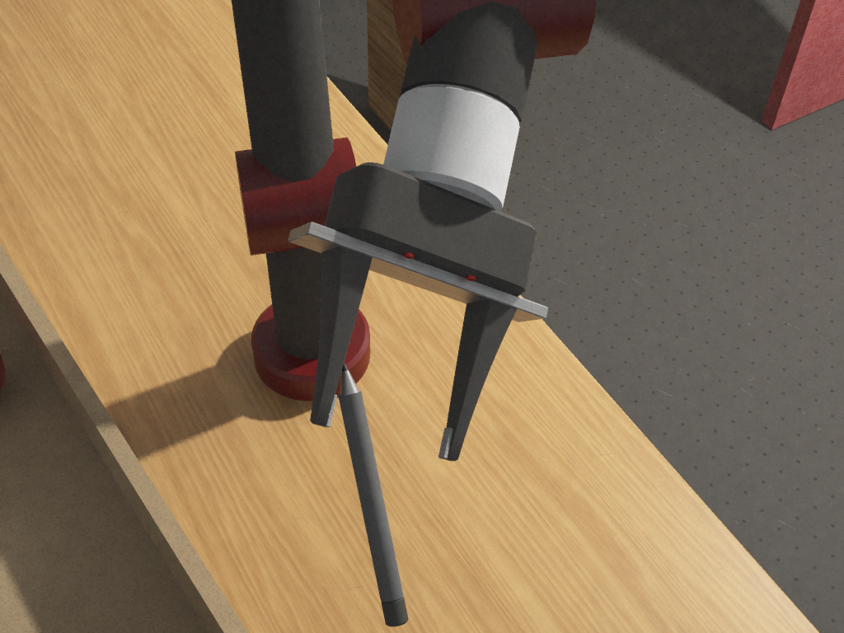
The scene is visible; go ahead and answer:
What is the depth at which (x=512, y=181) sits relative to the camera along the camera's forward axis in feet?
6.807

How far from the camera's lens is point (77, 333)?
1000 mm

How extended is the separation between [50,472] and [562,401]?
0.438 m

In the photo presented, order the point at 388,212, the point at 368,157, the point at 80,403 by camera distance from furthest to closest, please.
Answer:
the point at 368,157, the point at 80,403, the point at 388,212

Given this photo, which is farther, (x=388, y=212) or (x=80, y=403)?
(x=80, y=403)

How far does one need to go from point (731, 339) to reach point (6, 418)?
4.111ft

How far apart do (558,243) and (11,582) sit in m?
1.309

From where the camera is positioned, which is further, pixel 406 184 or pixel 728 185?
pixel 728 185

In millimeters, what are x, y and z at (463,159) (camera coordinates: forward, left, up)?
(498, -19, 72)

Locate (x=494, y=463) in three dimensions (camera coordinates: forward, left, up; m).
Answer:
(0.918, -0.061, -0.124)

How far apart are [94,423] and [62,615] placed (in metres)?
0.145

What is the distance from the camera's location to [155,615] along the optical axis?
0.819 m

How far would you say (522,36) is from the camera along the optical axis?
522 millimetres

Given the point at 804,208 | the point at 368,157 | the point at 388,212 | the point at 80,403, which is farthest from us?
the point at 804,208

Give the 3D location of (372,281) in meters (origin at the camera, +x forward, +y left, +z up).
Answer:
(1.051, 0.047, 0.034)

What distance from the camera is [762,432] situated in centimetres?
170.6

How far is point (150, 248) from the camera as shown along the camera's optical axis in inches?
42.25

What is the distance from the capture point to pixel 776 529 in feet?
5.227

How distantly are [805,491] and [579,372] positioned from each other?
0.813 meters

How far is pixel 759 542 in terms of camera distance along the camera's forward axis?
1.578 m

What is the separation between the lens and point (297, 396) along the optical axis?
37.27 inches

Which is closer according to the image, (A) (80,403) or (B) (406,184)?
(B) (406,184)

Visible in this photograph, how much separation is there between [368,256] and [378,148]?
2.316 feet
